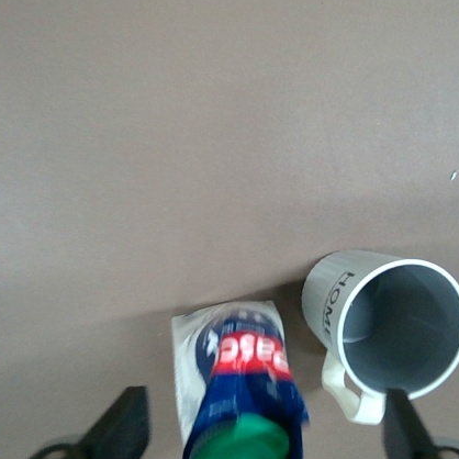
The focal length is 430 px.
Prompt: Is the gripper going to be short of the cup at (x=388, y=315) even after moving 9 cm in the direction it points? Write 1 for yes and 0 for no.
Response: 1

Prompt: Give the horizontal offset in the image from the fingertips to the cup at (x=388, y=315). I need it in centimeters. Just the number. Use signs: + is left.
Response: -8.4

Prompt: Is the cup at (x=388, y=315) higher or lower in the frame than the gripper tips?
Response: higher

